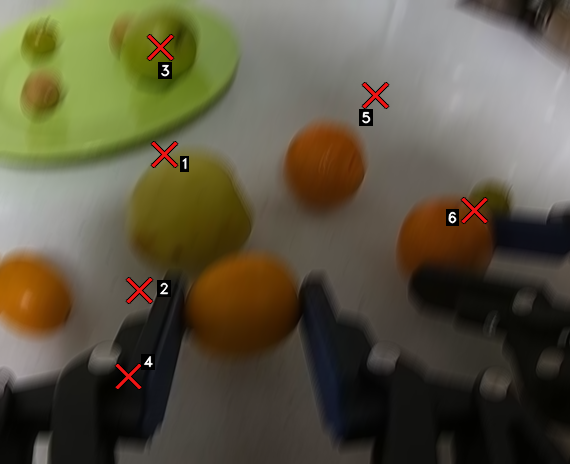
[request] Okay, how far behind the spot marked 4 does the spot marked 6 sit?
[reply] 7.2 cm
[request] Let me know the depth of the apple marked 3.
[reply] 20.1 cm
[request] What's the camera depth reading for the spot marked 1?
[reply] 20.3 cm
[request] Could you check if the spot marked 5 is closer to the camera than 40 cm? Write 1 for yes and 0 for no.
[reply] 1
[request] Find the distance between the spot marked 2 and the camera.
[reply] 15.5 cm
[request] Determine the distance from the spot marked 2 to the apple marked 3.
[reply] 14.4 cm
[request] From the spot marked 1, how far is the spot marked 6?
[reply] 16.2 cm
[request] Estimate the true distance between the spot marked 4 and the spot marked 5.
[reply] 25.7 cm
